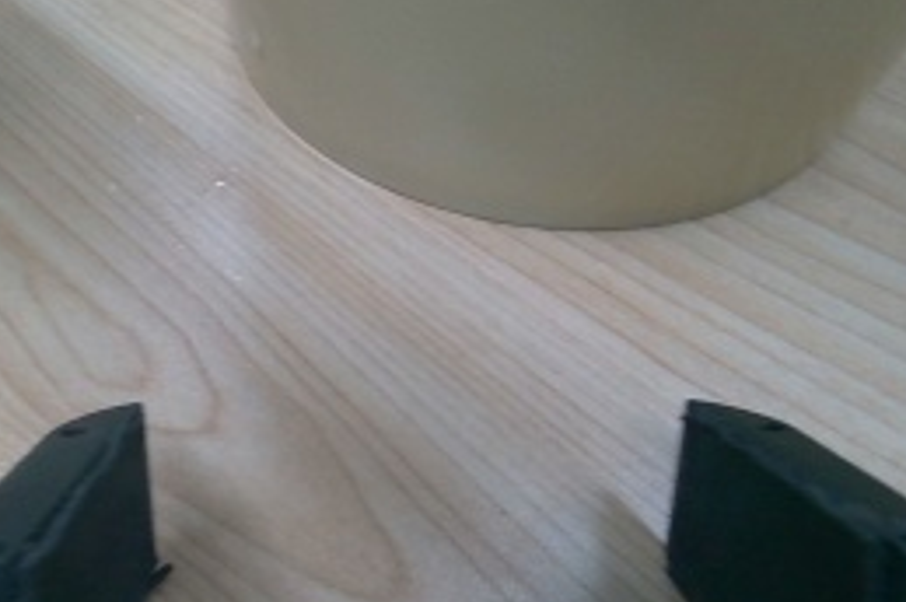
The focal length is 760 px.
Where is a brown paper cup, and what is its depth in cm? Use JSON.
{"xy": [536, 99], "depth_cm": 11.4}
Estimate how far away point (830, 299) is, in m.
0.129
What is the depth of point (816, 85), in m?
0.117
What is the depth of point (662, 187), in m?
0.128
